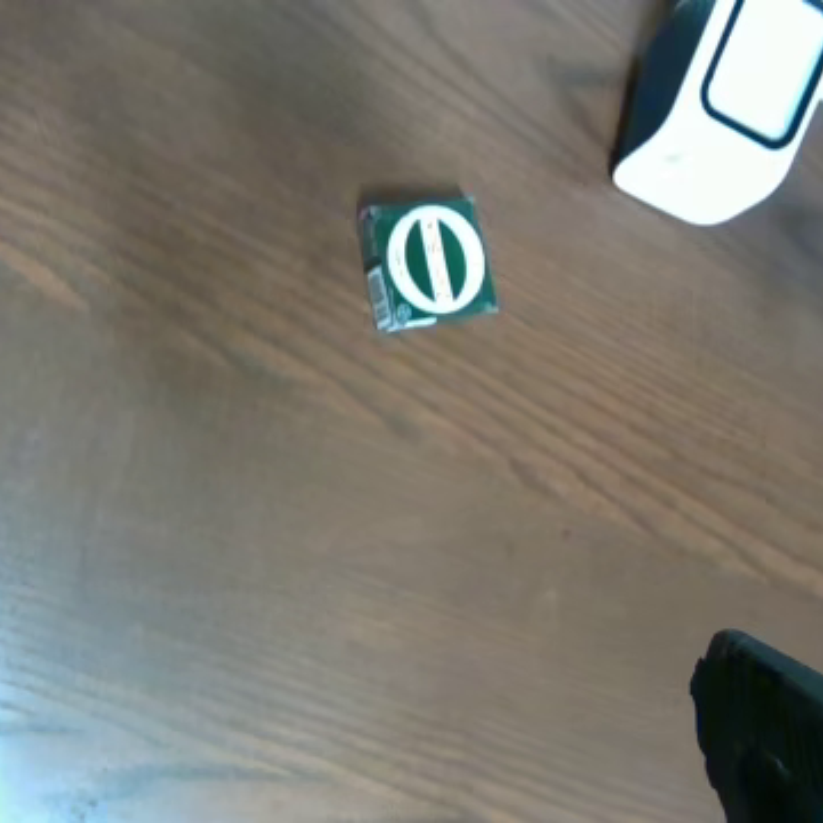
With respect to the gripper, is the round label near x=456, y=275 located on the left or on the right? right
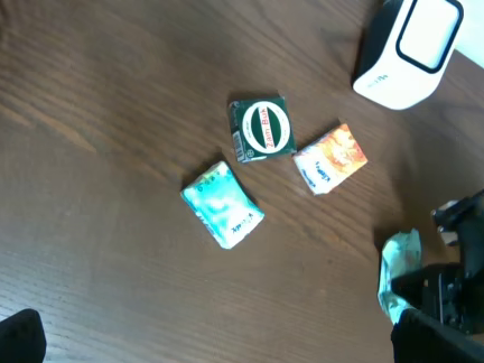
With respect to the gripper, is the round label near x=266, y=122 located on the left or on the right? right
